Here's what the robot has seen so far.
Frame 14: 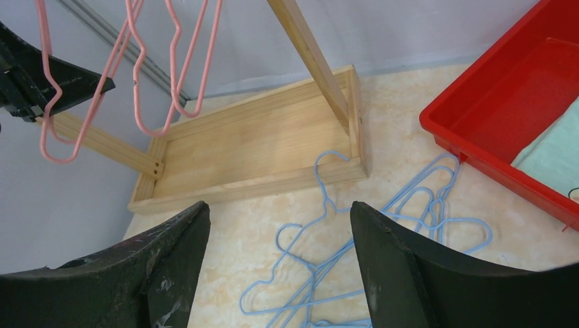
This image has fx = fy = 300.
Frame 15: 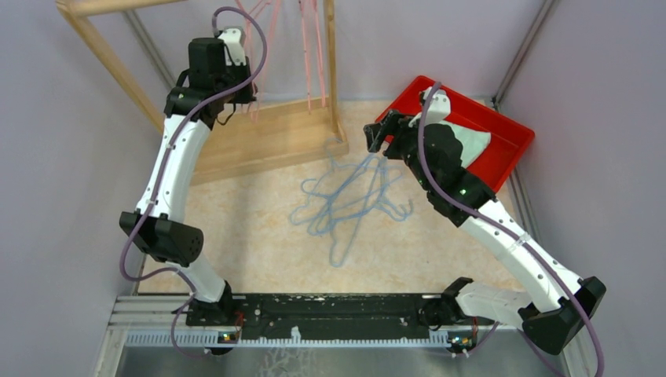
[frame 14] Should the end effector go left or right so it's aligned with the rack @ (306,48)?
right
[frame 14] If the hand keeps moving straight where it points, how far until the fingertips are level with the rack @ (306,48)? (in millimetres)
~290 mm
